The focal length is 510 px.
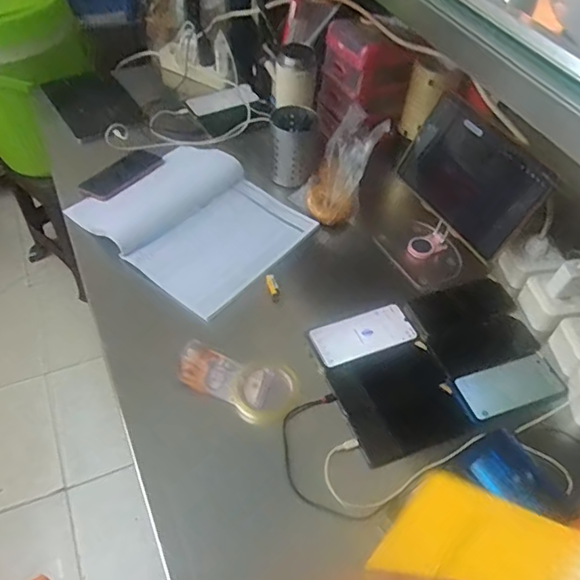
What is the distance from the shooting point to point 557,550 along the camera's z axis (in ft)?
0.937

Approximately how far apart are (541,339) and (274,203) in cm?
52.2

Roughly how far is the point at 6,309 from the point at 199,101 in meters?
0.976

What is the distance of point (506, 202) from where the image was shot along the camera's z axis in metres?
0.961

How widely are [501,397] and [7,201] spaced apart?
5.586ft

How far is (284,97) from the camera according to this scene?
104.2cm

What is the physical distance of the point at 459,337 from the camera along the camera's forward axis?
904mm

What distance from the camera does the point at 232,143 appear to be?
46.39 inches

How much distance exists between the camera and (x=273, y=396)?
71.8cm

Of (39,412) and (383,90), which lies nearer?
(383,90)

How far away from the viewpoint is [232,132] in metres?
1.154

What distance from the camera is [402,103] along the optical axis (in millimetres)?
1078

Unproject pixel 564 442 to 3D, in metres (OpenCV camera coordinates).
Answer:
(0.391, 0.219, 0.727)

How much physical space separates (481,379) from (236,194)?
555 mm

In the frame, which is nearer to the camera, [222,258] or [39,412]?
[222,258]

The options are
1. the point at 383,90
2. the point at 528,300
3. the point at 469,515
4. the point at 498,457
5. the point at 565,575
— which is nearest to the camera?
the point at 565,575

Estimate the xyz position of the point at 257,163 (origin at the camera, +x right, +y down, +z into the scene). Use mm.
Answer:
(-78, -302, 1254)

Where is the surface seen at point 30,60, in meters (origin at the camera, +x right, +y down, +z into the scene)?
(-0.622, -0.546, 1.248)

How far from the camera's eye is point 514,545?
0.962ft

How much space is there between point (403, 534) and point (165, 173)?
879 mm

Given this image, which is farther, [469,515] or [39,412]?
[39,412]

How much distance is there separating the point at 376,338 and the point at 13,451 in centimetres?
109.1

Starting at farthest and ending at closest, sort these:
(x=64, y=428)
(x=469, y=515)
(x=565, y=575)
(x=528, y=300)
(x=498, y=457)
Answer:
(x=64, y=428) > (x=528, y=300) > (x=498, y=457) > (x=469, y=515) > (x=565, y=575)
